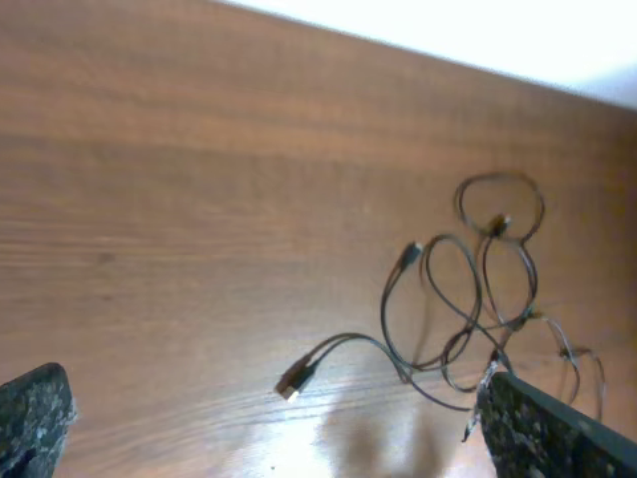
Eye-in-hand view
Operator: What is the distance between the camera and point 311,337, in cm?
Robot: ~44.7 cm
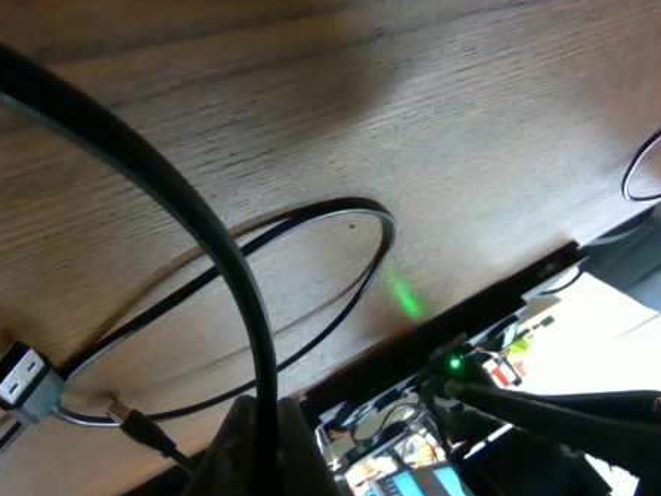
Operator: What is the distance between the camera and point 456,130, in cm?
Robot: ~15.1 cm
